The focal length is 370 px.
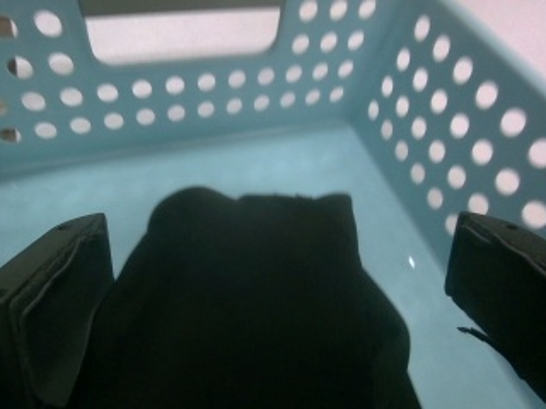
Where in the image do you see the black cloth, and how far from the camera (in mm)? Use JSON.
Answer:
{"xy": [255, 314], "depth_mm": 141}

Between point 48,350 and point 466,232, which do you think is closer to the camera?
point 48,350

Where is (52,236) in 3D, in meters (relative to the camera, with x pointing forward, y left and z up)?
(0.076, 0.048, -0.007)

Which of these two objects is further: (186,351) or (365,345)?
(365,345)

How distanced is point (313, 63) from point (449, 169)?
0.080m

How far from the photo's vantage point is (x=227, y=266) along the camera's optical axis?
15.0 cm

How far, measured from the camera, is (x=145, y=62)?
0.490 ft

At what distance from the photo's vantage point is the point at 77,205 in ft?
0.520

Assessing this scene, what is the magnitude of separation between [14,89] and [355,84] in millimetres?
162

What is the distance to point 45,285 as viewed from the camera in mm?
63

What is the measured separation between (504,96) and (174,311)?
140mm

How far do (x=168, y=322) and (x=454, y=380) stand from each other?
0.377ft

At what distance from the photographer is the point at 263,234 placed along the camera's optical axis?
0.551 feet

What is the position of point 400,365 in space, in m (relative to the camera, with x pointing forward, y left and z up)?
(0.144, -0.048, -0.061)

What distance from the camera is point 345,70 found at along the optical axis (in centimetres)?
19.4

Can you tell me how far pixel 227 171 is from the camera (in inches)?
7.37

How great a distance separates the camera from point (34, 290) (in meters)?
0.060
